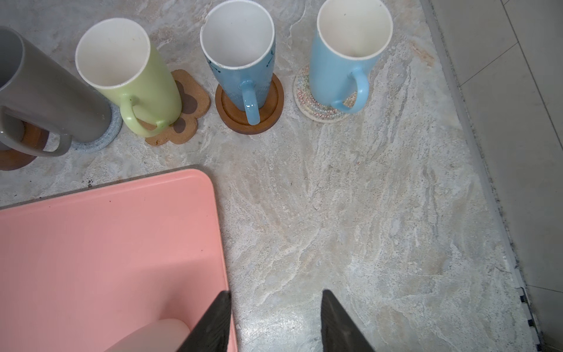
The patterned blue cup at (x=241, y=77) has a depth from the camera of 21.7 cm.
The paw coaster at (x=188, y=106) has a depth from the camera of 31.8 cm.
The wooden disc at (x=267, y=116) has a depth from the camera of 30.9 cm.
The light blue cup at (x=337, y=69) has a depth from the camera of 22.6 cm.
The green cup at (x=145, y=88) has a depth from the camera of 22.7 cm.
In reality, the green cup at (x=145, y=88) is 7.5 cm wide.
